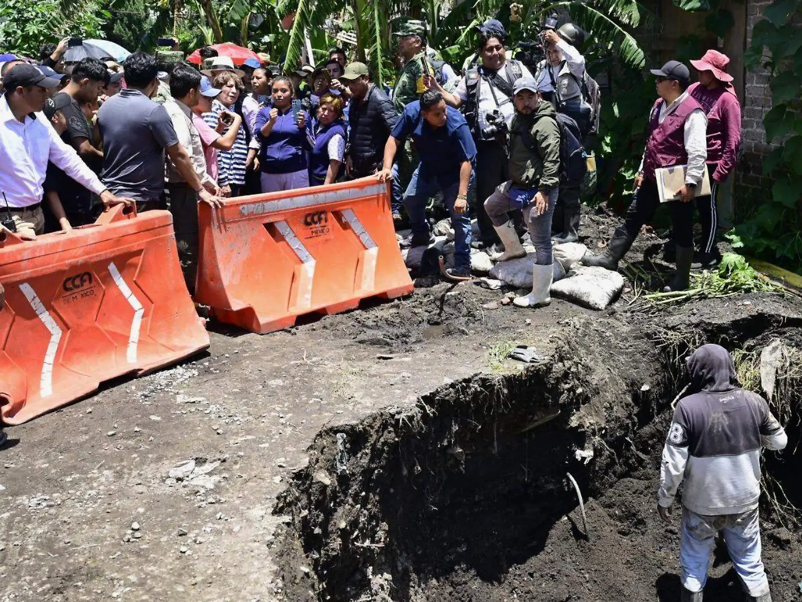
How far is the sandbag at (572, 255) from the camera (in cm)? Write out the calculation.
Endpoints: (553, 250), (588, 250)
Actual span ~ 35.8 cm
Span in pixels = 588 - 553 = 35 px
Focal length ~ 910 px
Depth = focal length * actual span / span in pixels = 910 * 35.8 / 35 = 930.8 cm
